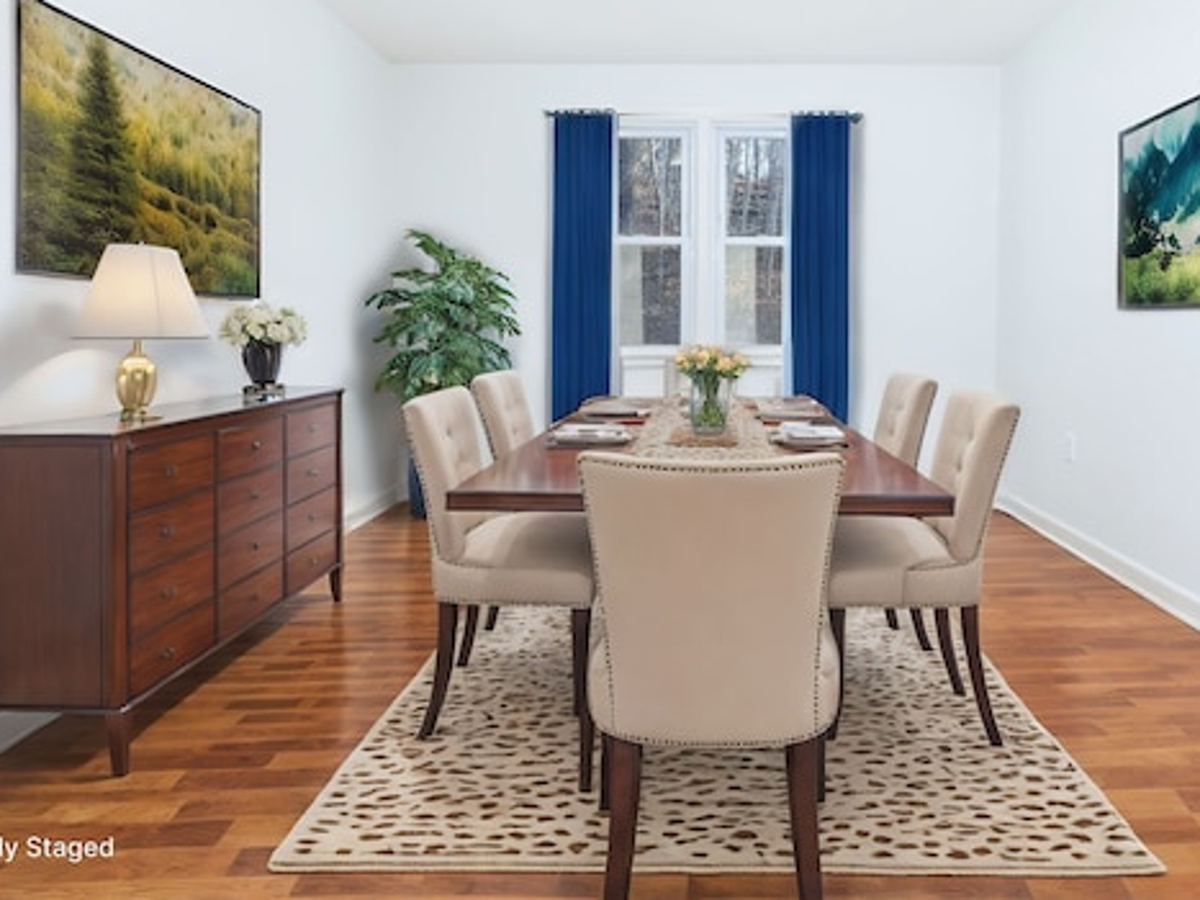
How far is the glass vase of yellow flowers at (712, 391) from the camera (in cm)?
272.1
